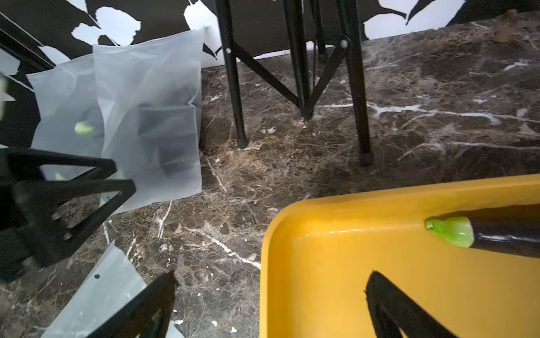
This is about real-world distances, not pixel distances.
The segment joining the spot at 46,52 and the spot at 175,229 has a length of 24 inches.
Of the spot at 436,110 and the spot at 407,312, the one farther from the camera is the spot at 436,110.
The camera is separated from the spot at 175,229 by 12 inches.
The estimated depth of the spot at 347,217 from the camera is 9 inches.
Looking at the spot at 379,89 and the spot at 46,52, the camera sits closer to the spot at 379,89.
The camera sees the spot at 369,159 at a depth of 10 inches.
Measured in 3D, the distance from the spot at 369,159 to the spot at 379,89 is 5 inches.
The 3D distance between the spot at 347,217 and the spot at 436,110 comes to 8 inches.
